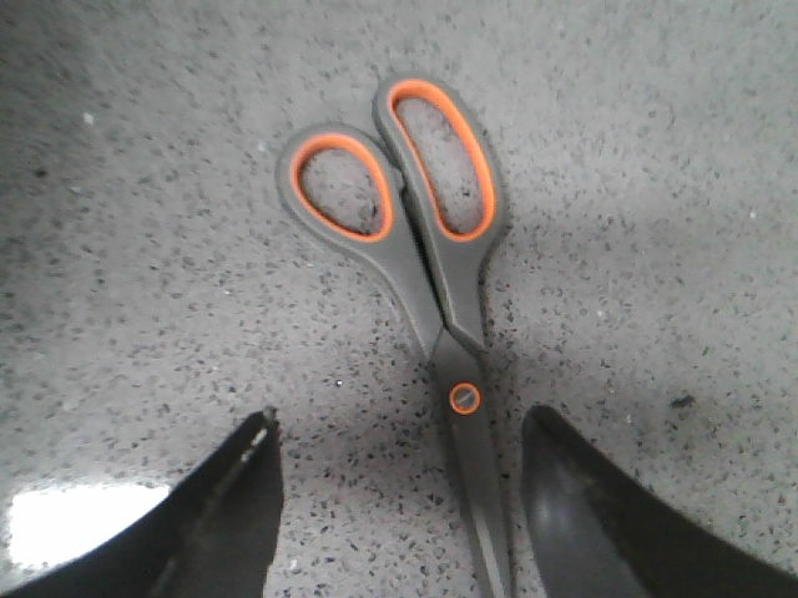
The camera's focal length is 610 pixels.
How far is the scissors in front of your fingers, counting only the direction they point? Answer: 10.1 centimetres.
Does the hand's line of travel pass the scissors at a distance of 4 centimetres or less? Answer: Yes.
